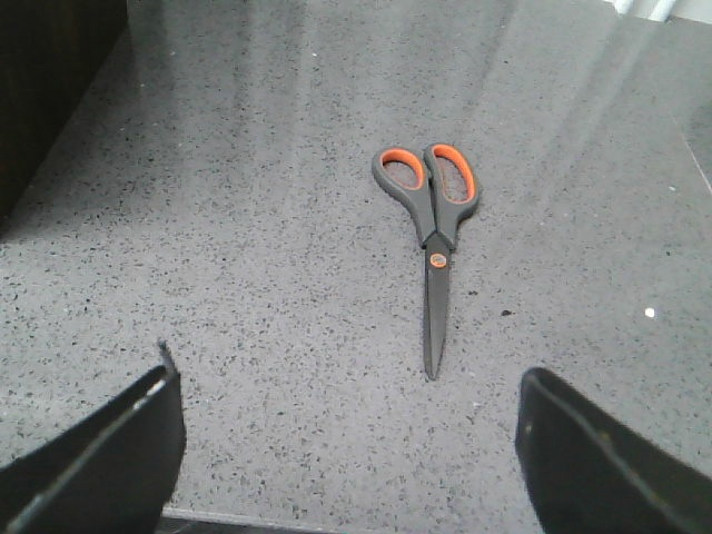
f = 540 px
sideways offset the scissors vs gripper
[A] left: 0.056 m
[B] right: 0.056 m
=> B
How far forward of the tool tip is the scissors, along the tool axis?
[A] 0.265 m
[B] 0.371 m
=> A
